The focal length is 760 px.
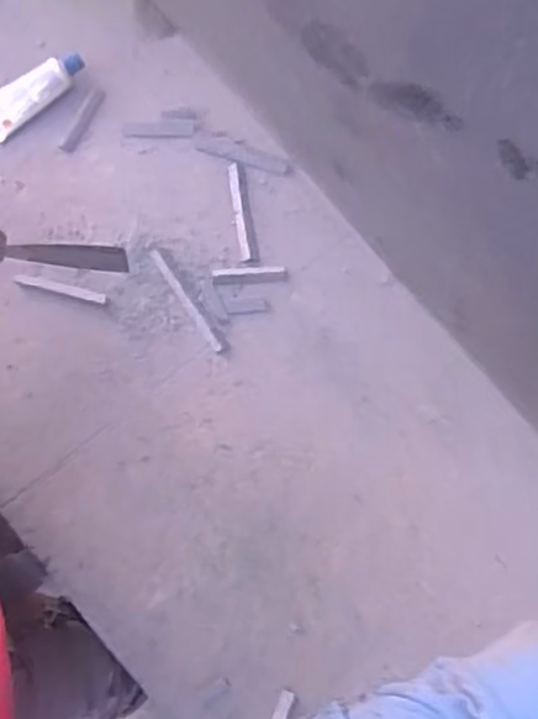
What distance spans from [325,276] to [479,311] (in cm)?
14.6

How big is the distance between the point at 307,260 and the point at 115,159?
8.48 inches

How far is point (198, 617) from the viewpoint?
0.664m

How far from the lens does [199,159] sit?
0.758m

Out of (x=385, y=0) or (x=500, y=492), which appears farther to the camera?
(x=500, y=492)

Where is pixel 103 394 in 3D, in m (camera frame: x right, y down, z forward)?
(-0.157, 0.035, 0.703)

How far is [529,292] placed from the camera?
572mm

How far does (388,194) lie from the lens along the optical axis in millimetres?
660

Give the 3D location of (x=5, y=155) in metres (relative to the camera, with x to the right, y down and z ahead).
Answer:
(-0.263, -0.199, 0.758)

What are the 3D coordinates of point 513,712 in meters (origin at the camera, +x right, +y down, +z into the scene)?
(0.108, 0.157, 0.334)

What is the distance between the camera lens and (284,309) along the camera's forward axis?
0.720m

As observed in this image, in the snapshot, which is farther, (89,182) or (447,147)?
(89,182)

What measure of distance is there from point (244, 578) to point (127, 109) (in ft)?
1.536

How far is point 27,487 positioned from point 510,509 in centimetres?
43.4

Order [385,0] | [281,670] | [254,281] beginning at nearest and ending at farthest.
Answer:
1. [385,0]
2. [281,670]
3. [254,281]

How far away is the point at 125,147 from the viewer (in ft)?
2.492

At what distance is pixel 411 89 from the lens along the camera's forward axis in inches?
20.59

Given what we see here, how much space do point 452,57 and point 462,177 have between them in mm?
96

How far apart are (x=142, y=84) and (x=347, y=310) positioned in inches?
12.12

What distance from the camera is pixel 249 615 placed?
664 mm

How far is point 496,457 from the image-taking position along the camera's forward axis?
68.6 cm

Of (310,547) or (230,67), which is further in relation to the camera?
(230,67)

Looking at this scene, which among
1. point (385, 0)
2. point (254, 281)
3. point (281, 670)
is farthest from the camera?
point (254, 281)
